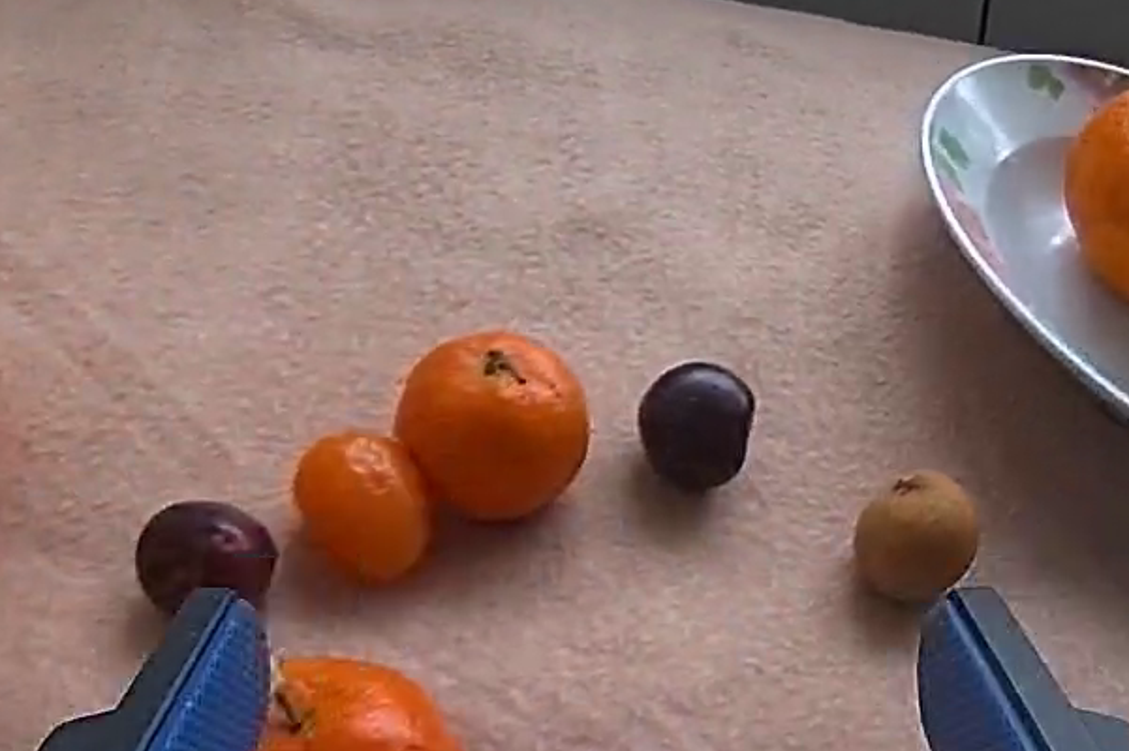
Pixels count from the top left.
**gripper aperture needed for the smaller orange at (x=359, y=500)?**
0.9 in

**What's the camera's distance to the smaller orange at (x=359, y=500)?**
7.9 in

